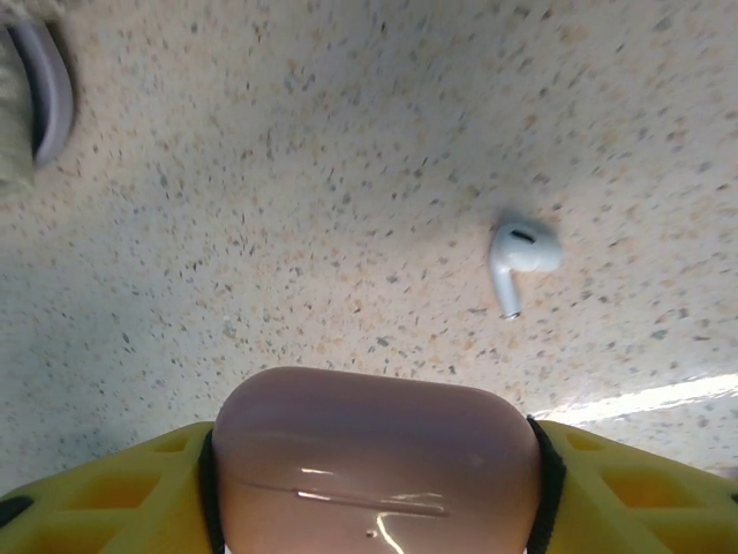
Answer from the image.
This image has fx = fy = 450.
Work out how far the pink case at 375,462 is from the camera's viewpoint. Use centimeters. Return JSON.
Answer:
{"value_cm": 7.2}
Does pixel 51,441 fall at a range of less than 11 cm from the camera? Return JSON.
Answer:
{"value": false}
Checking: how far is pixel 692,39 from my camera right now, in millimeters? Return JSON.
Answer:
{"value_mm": 128}
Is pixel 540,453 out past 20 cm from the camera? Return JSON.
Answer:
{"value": false}
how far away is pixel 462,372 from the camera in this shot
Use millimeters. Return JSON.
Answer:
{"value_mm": 175}
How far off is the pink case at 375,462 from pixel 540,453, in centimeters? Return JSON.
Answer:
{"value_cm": 3.0}
